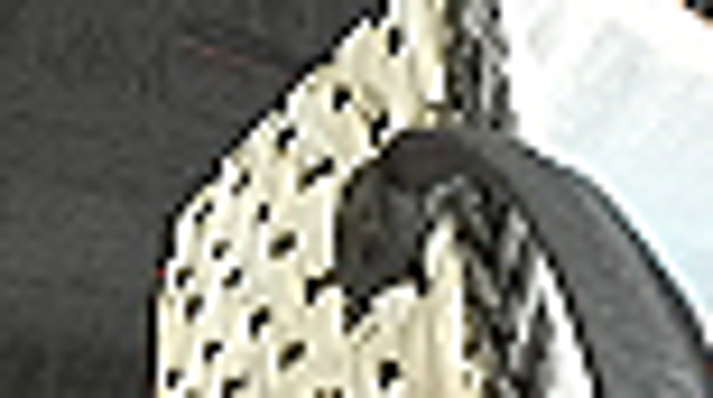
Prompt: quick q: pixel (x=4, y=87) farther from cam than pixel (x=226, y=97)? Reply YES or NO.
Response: NO

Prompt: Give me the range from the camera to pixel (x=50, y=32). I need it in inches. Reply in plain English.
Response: The depth of pixel (x=50, y=32) is 40.6 inches.

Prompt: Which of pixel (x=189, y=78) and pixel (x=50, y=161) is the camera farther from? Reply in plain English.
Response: Between pixel (x=50, y=161) and pixel (x=189, y=78), the one that lies farther from the camera is pixel (x=189, y=78).

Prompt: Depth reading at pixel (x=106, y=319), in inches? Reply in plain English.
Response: Pixel (x=106, y=319) lies at roughly 36.2 inches from the camera.

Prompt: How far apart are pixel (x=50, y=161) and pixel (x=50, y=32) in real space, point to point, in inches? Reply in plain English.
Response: distance from pixel (x=50, y=161) to pixel (x=50, y=32) is roughly 6.6 inches

